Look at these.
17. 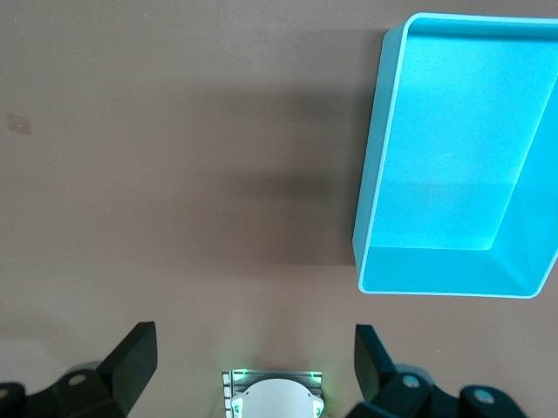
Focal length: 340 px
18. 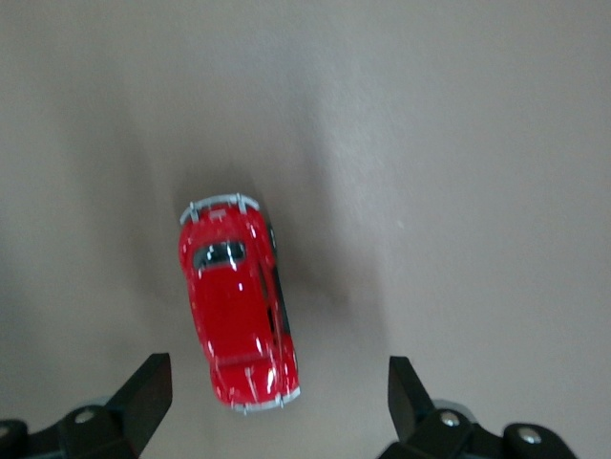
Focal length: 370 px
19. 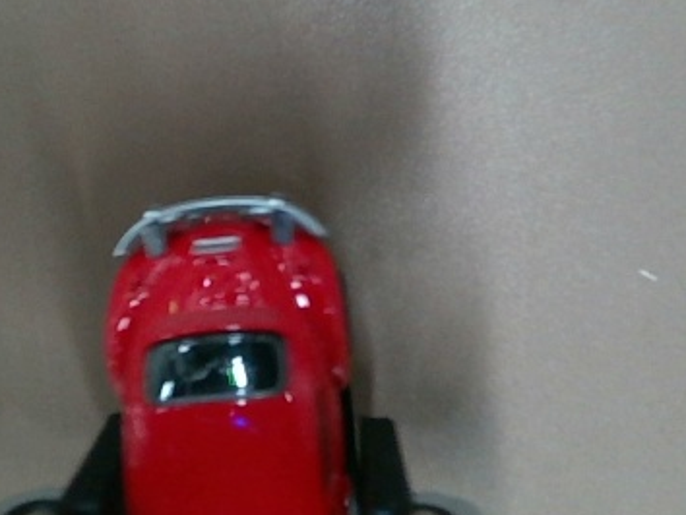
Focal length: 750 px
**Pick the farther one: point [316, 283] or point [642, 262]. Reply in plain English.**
Seen from the camera, of point [316, 283] and point [642, 262] the further one is point [642, 262].

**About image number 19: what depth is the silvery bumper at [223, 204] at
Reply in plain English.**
The camera is separated from the silvery bumper at [223, 204] by 148 millimeters.

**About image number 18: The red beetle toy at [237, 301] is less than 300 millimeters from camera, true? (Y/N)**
Y

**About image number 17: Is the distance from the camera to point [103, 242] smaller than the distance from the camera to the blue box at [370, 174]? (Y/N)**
N

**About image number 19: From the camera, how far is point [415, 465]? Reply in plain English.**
By my estimate, point [415, 465] is 174 millimeters from the camera.

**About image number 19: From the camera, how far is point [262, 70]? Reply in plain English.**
Looking through the camera, point [262, 70] is about 147 millimeters away.

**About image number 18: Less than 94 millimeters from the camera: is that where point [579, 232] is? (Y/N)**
N

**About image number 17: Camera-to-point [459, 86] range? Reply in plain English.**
The scene depth at point [459, 86] is 420 millimeters.

